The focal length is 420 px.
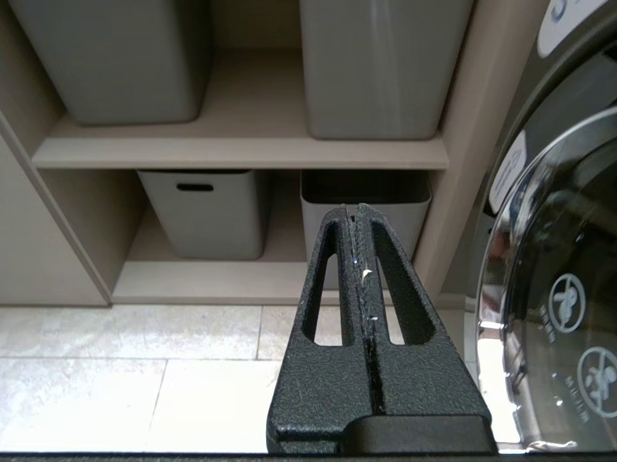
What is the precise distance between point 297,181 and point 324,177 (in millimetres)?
282

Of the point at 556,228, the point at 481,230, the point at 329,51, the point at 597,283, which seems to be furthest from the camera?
the point at 329,51

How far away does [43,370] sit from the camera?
0.921m

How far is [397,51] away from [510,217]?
11.92 inches

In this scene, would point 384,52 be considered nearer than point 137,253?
Yes

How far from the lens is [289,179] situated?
129.0 cm

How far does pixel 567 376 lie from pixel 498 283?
15.9cm

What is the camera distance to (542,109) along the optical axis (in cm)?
42.0

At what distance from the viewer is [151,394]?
34.70 inches

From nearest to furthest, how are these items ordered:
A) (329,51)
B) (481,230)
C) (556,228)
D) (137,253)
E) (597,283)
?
(597,283)
(556,228)
(481,230)
(329,51)
(137,253)

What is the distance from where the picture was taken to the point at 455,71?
2.169 feet

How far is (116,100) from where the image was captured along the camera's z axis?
73.7cm

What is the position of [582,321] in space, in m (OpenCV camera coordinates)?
(0.236, 0.078, 0.354)

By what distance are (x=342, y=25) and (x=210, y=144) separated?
30.5 cm

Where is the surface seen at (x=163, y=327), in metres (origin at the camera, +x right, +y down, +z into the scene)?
(-0.342, 0.227, 0.992)

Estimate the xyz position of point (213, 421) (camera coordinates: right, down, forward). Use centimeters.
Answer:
(-19.1, 38.3, 84.2)

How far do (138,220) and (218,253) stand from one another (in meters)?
0.271

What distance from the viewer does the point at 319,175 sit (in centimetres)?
101.2

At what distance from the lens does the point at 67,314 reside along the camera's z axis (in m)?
1.016

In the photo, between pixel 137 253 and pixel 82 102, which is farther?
pixel 137 253

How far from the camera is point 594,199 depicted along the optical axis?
1.140 ft

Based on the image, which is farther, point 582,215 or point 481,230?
point 481,230

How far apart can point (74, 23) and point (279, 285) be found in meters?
0.657
